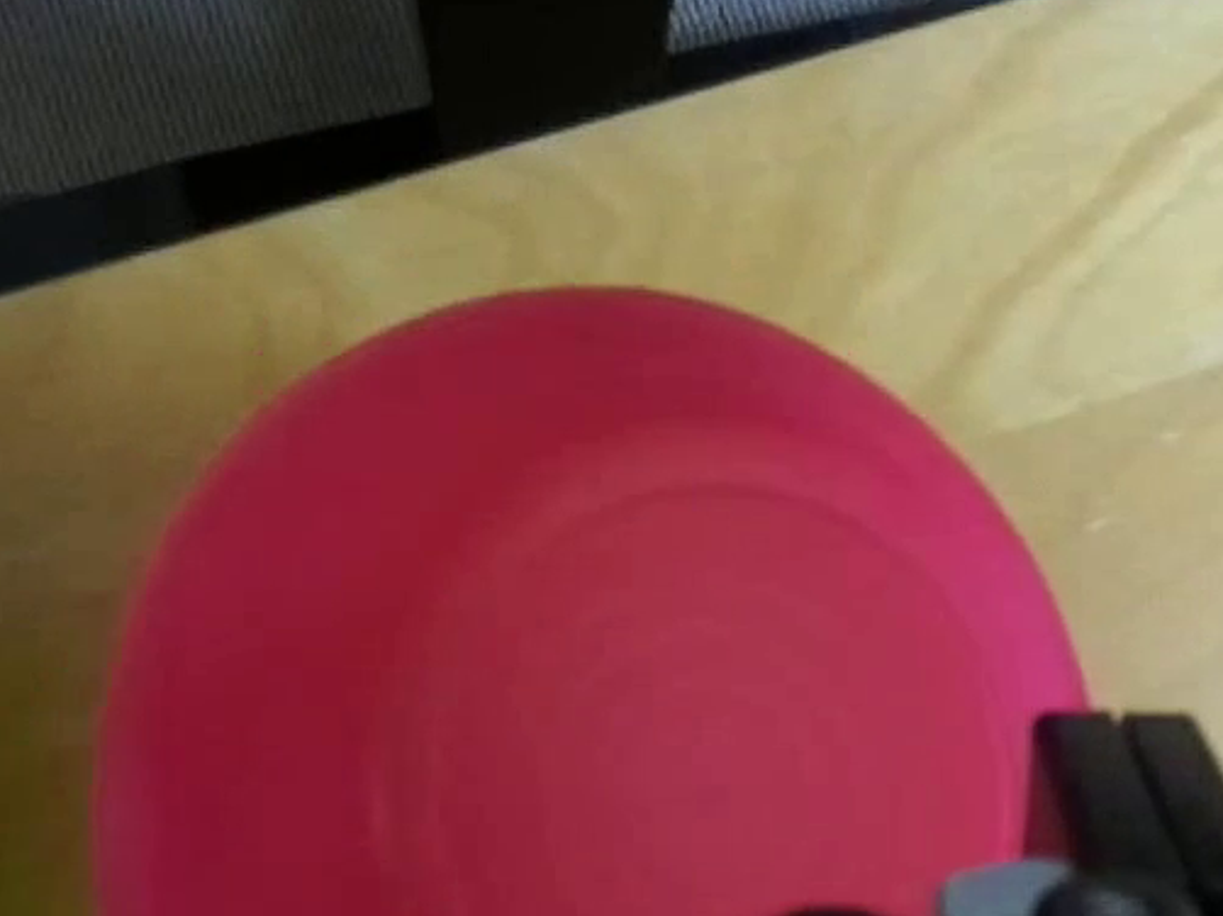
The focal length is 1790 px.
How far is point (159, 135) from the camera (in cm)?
101.4
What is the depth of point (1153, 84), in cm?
28.6
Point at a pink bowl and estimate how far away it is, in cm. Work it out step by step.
Pixel: (590, 676)
Edges: (97, 881), (972, 480)
Size in the image = √((972 - 97)² + (881 - 480)²) = 963 px
True size ≈ 9.8 cm
Depth = focal length · true size / size in the image = 1790 · 9.8 / 963 = 18.2 cm
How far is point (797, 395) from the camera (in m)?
0.19
